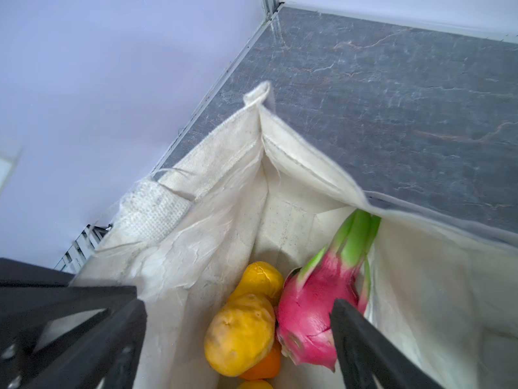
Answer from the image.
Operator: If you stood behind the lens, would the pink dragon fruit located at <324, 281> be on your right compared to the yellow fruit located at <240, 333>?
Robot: Yes.
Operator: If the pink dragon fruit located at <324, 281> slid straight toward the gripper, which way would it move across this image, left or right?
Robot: Left.
